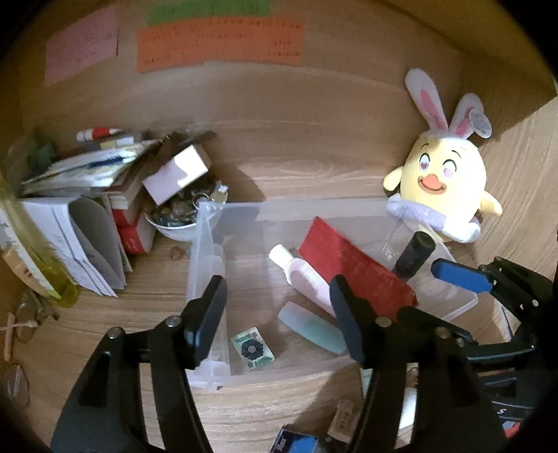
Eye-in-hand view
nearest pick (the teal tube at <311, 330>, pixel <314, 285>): teal tube at <311, 330>
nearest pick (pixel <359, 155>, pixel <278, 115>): pixel <278, 115>
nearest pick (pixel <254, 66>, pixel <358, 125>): pixel <254, 66>
